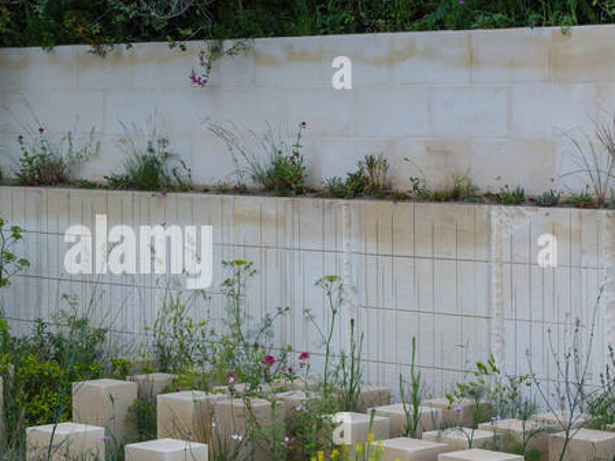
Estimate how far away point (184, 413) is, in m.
7.95
